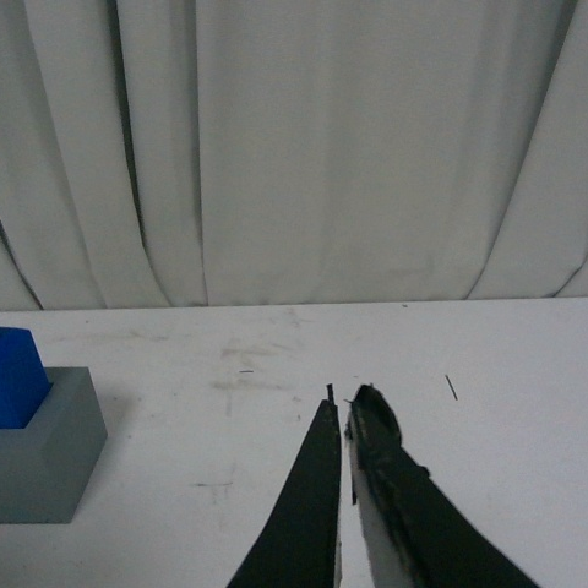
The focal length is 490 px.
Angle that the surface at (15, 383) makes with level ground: 89°
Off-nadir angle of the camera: 60°
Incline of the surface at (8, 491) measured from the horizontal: 89°
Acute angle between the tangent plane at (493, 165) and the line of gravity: 4°
